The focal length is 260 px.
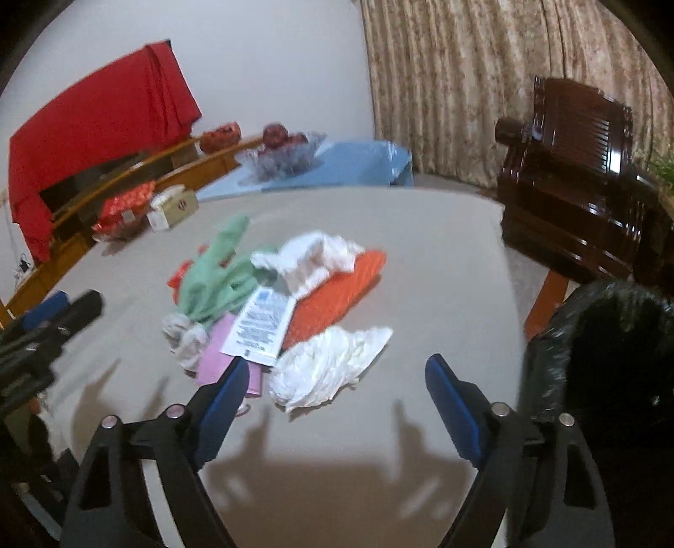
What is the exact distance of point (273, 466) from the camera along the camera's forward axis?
0.137 m

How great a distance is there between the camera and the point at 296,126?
172.2cm

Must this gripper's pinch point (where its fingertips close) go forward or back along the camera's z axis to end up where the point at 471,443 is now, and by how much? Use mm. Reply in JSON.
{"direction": "back", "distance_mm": 68}

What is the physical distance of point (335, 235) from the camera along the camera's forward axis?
34.9 cm

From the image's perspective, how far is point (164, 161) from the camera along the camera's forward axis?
1.003m

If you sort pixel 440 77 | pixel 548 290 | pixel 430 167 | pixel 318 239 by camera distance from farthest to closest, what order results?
pixel 430 167 → pixel 440 77 → pixel 548 290 → pixel 318 239

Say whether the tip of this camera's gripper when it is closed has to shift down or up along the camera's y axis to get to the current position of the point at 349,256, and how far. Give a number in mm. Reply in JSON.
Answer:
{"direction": "up", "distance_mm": 66}

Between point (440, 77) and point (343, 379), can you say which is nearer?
point (343, 379)

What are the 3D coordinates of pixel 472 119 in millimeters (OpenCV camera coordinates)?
(1052, -1309, 1492)

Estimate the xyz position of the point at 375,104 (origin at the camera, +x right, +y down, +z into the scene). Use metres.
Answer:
(0.367, -1.790, 2.051)

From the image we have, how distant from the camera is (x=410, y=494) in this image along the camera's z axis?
0.369 feet

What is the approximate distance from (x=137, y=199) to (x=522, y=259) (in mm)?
1545

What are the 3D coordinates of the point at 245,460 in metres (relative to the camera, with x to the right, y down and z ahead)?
(-0.063, 0.118, 0.141)

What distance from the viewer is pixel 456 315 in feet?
0.701

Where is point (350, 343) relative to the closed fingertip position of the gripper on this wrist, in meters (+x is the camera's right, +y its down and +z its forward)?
(0.008, 0.002, 0.048)

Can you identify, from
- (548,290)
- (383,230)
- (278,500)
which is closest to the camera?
(278,500)

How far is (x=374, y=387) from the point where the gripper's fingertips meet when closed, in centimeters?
6.4

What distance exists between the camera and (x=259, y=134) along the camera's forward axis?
1510 mm

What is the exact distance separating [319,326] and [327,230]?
7.35 inches

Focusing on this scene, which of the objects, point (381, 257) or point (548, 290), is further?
point (548, 290)

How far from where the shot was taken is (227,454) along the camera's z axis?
0.144 meters

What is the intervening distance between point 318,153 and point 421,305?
0.804m

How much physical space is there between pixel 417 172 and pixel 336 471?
8.073 feet

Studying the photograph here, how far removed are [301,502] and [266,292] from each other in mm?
183

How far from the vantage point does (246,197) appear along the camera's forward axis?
1.865 ft

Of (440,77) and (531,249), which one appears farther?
(440,77)

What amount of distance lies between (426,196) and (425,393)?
357mm
